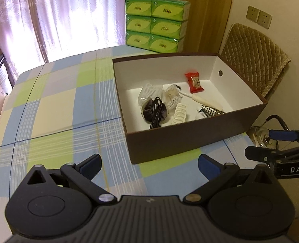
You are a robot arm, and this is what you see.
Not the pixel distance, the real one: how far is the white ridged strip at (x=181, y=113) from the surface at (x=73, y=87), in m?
0.360 m
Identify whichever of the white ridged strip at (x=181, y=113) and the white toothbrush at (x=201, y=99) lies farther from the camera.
The white toothbrush
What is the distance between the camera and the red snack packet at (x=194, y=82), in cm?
43.2 cm
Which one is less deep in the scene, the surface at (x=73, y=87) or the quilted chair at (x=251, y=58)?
The surface at (x=73, y=87)
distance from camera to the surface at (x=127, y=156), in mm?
310 mm
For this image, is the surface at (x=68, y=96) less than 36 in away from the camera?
Yes
